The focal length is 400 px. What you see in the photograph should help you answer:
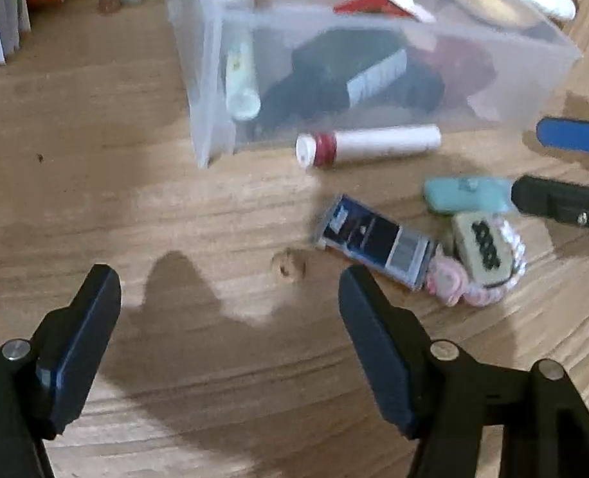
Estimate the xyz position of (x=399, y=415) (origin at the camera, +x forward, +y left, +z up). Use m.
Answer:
(0.074, -0.023, -0.037)

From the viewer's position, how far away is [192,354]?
132 millimetres

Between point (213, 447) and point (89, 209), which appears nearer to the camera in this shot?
point (213, 447)

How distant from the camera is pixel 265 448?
12.1 centimetres

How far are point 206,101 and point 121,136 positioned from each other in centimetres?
5.7

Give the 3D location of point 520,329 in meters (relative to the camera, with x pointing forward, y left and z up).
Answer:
(0.166, -0.110, -0.048)

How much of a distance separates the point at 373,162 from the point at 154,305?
127mm

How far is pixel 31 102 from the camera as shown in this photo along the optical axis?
0.555 feet

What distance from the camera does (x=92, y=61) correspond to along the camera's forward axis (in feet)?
0.64

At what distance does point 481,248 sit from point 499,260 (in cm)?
1.1

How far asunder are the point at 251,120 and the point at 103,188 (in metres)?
0.07

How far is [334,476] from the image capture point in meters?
0.12

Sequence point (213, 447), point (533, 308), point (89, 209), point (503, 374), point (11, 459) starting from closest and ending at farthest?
point (11, 459)
point (503, 374)
point (213, 447)
point (89, 209)
point (533, 308)

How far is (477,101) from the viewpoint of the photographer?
0.21m

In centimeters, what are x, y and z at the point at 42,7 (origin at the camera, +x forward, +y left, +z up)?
(21.6, 18.9, 17.2)

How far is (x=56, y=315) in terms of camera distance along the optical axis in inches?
3.19

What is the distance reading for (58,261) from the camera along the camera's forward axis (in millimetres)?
135

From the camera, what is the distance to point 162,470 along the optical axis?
0.11 meters

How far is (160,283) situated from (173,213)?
0.106 feet

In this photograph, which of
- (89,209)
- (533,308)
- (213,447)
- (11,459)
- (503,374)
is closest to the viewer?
(11,459)

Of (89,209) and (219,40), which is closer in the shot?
(219,40)

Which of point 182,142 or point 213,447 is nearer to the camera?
point 213,447

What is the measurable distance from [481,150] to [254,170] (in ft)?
0.49
